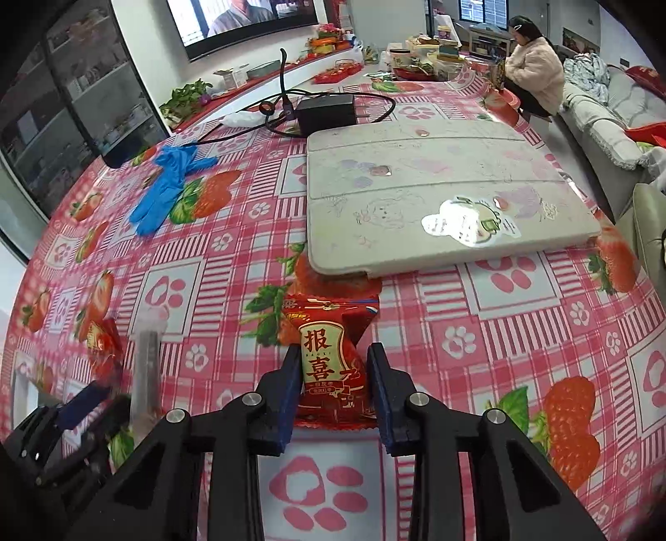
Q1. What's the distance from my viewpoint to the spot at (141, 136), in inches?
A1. 40.1 inches

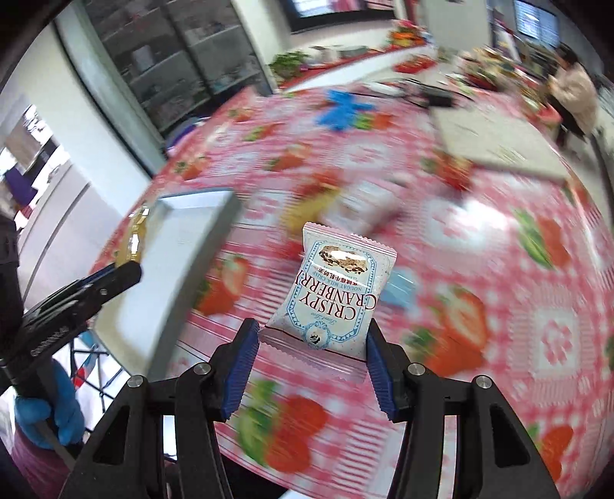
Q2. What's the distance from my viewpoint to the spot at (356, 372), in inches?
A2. 4.0 inches

